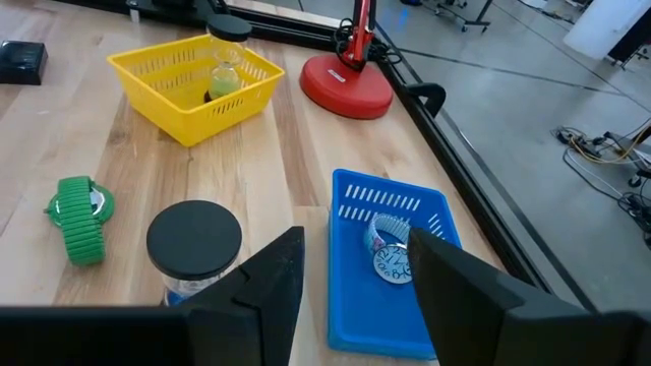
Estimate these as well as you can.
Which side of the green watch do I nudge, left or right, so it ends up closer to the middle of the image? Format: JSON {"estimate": "left"}
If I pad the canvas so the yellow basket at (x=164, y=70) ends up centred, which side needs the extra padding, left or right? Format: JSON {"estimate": "left"}
